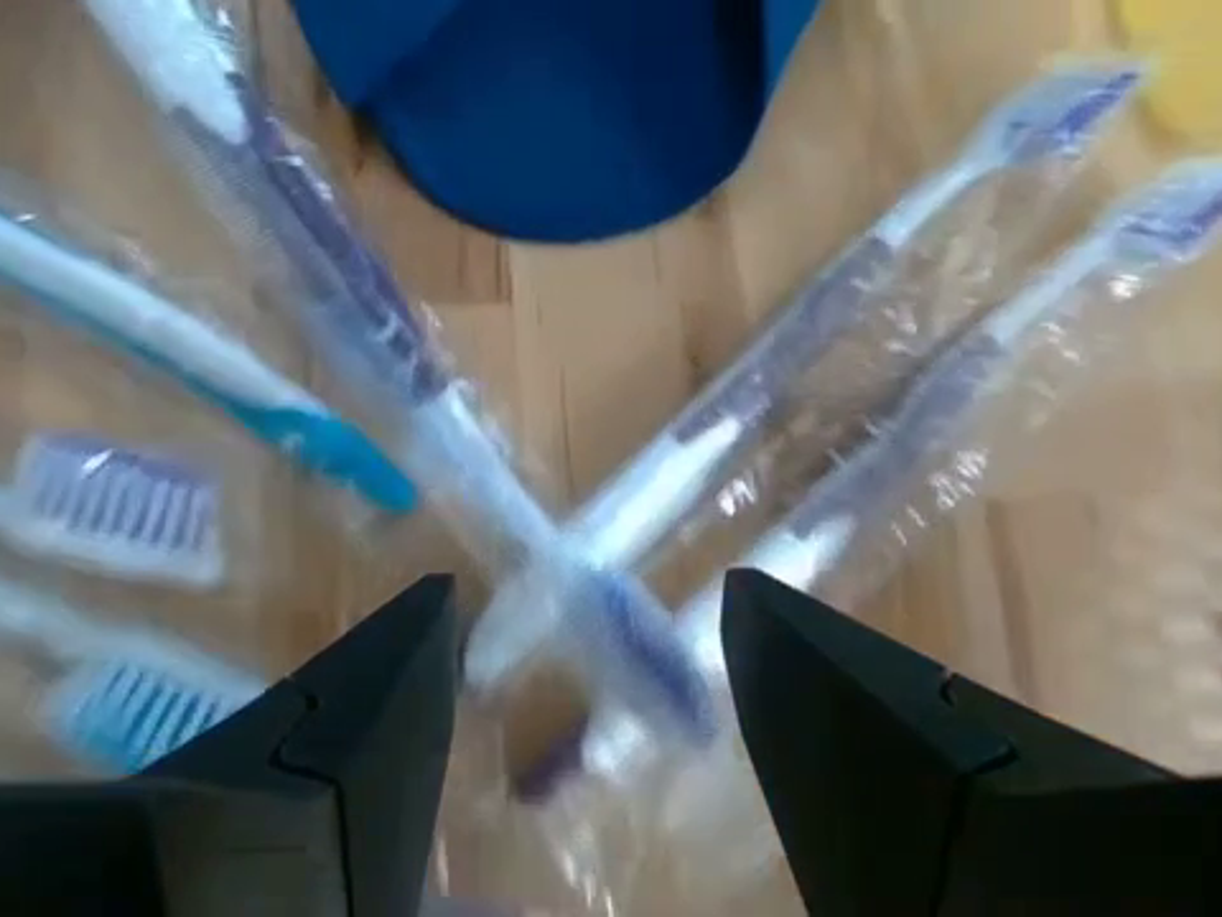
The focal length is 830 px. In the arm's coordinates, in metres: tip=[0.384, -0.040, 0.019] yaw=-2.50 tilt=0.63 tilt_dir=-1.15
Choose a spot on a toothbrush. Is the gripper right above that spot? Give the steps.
Toothbrush: at (105, 304)
Going straight down, the gripper lands at: (571, 611)
Gap right in the image ≈ -0.074 m
Gap up in the image ≈ 0.045 m
Image right, in the arm's axes = (cos(yaw), sin(yaw)) = (cos(-2.50), sin(-2.50)) = (-0.801, -0.598)
Image up, in the arm's axes = (-sin(yaw), cos(yaw)) = (0.598, -0.801)
Move = gap right × image right + gap up × image up = -0.074 × (-0.801, -0.598) + 0.045 × (0.598, -0.801) = (0.086, 0.008) m
Goal = tip + move = (0.384, -0.040) + (0.086, 0.008) = (0.470, -0.032) m
Length of the move = √(0.086² + 0.008²) = 0.086 m
Lined up (within 0.02 m)? 0.086 ≥ 0.02, so no
